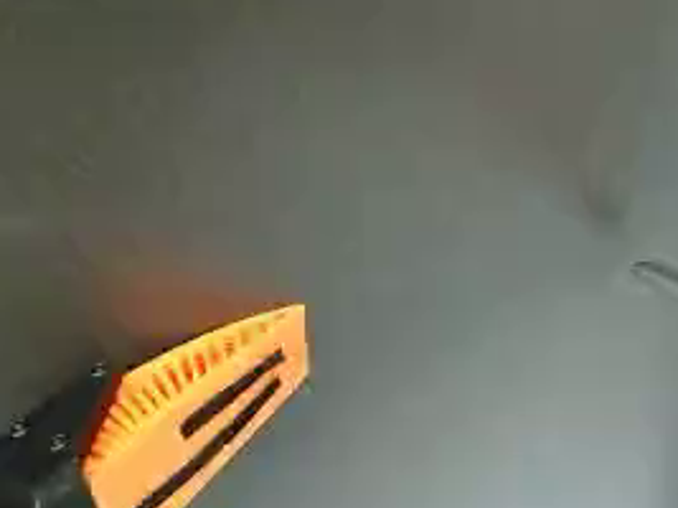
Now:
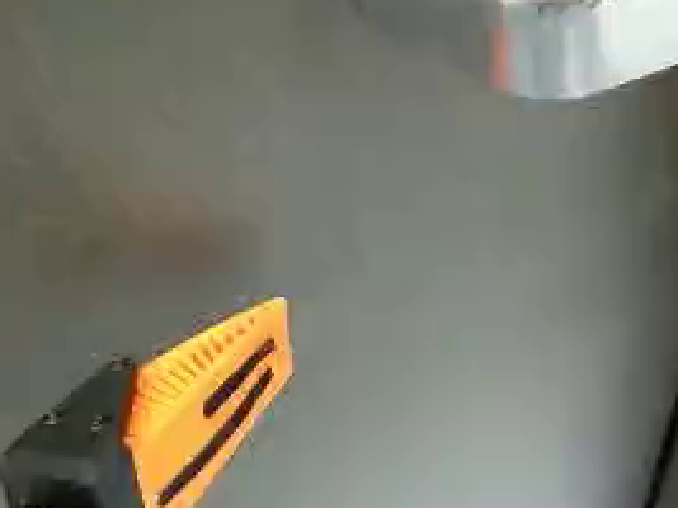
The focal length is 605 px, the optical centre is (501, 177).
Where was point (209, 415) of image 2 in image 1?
moved
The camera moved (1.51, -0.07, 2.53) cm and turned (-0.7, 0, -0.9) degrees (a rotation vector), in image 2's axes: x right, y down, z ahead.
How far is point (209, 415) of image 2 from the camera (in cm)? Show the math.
In image 1: it moved, so can't triangulate
Depth ≈ 14.5 cm
